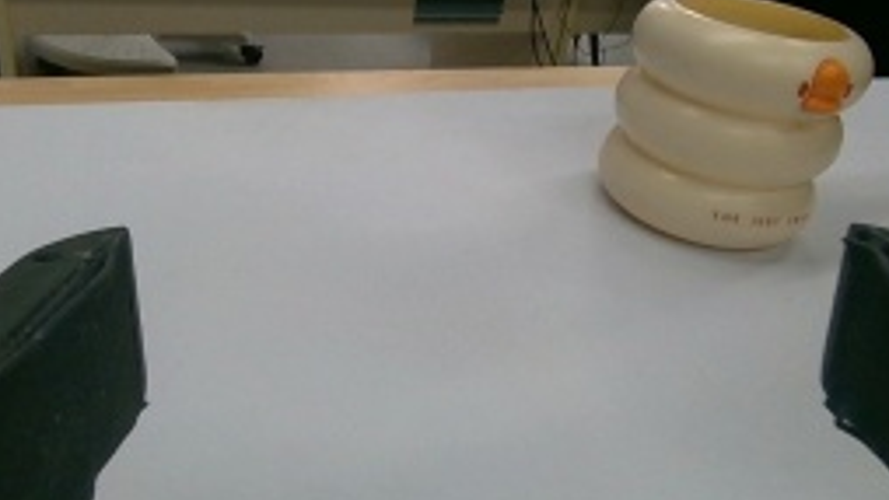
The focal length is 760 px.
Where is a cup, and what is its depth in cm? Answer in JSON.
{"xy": [729, 120], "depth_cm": 31.9}
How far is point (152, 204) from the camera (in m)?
0.322
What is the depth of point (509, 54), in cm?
172.8
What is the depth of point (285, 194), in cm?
34.4
